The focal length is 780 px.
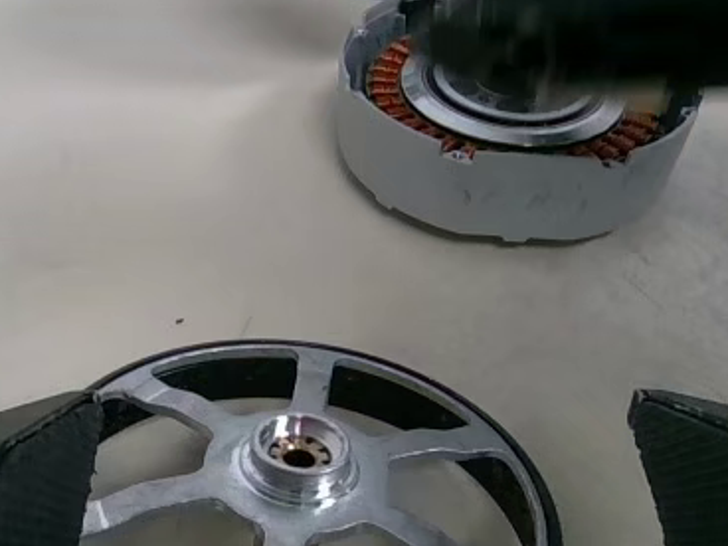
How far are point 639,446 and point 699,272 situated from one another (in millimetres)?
107

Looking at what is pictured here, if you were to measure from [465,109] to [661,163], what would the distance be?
49 millimetres

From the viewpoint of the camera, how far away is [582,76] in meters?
0.170

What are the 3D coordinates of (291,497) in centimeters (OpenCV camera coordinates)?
(-1.0, 3.3, 11.0)

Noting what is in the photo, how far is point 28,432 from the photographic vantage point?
3.04 inches

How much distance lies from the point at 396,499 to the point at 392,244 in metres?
0.077

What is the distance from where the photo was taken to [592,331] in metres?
0.183

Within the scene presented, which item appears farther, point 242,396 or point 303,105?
point 303,105

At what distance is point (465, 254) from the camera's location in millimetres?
200

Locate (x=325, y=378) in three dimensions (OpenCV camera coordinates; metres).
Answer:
(-0.007, 0.019, 0.139)

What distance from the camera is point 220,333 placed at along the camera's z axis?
174mm

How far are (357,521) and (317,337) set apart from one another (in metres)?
0.070

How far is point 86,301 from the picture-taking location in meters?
0.177

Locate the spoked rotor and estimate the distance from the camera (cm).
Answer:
(307, 545), 10.5 cm

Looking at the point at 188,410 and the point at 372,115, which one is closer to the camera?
the point at 188,410

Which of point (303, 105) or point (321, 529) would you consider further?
point (303, 105)

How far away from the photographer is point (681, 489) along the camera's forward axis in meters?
0.094

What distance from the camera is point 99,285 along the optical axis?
0.182 metres
